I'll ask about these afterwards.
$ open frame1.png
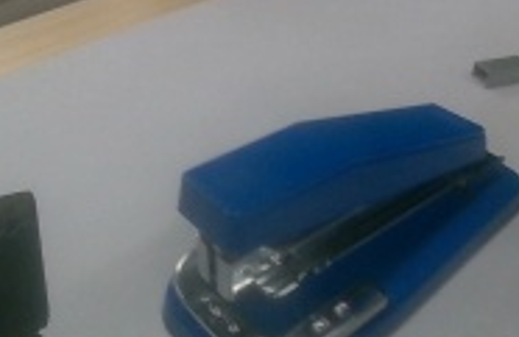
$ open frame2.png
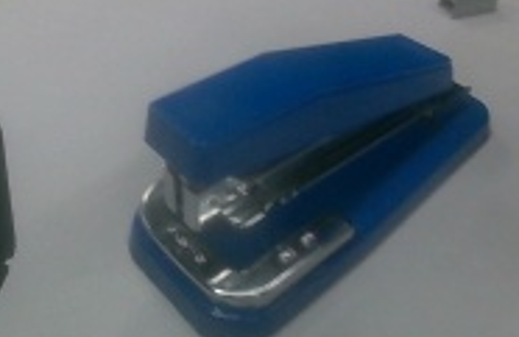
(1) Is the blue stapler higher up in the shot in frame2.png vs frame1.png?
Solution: yes
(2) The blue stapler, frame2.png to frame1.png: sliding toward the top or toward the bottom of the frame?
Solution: toward the bottom
